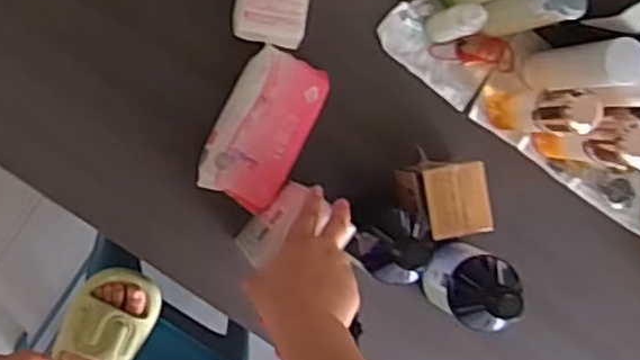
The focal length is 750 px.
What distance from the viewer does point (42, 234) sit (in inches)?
59.68

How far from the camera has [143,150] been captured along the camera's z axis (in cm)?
82.7

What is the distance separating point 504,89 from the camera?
88.7 cm

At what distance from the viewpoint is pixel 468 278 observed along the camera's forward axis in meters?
0.792

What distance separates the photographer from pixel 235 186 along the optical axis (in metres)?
0.789

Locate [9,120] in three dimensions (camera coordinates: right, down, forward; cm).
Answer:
(-34.0, -6.5, 79.1)

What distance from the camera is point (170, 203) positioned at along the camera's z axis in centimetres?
83.0

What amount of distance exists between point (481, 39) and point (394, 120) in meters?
0.137

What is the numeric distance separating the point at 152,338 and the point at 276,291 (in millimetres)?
560

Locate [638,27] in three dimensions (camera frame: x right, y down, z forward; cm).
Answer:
(30.2, -14.8, 74.3)

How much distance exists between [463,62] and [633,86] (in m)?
0.192

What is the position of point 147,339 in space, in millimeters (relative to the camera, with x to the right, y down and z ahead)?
(-251, 228, 1082)

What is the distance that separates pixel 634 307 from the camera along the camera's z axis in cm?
99.1

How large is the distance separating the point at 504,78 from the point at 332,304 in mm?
396

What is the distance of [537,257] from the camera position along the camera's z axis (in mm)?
954

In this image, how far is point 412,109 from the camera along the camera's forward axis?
876 millimetres

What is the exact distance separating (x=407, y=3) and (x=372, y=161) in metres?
0.183
